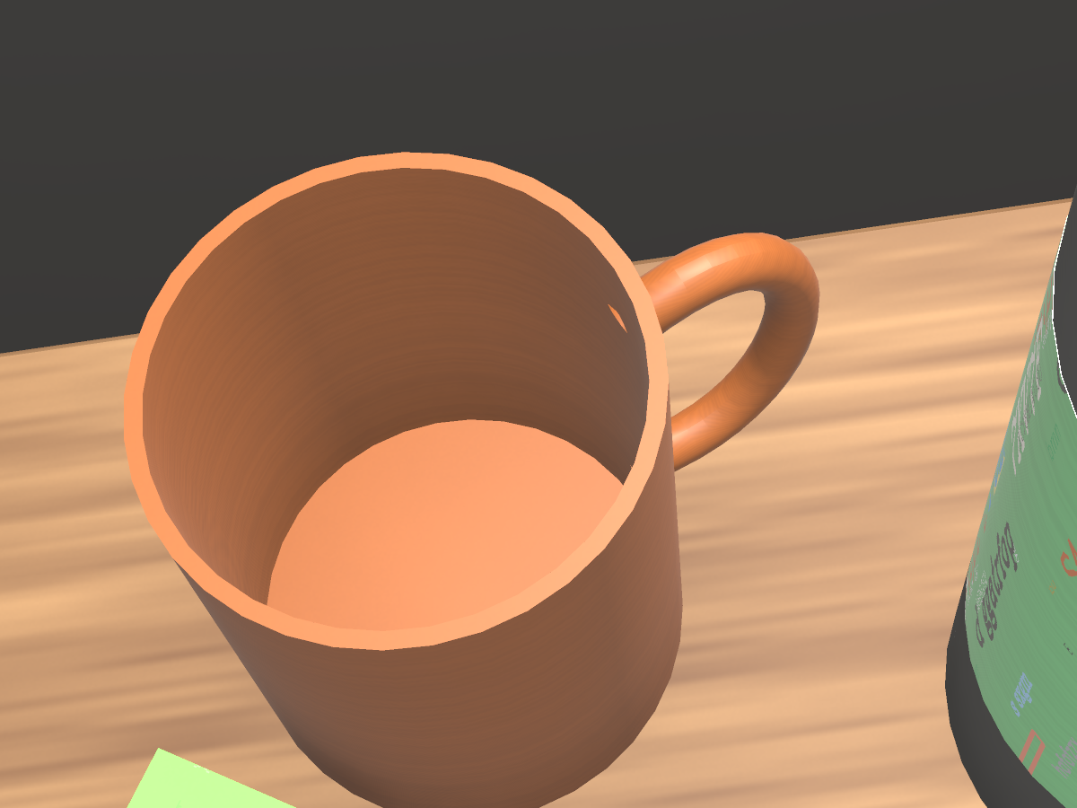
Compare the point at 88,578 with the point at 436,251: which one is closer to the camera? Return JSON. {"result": "point at 436,251"}
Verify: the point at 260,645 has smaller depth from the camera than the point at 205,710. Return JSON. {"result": true}
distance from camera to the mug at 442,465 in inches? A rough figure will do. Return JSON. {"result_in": 17}
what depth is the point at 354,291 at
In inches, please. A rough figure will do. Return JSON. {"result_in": 15}
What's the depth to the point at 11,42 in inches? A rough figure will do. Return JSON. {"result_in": 28}
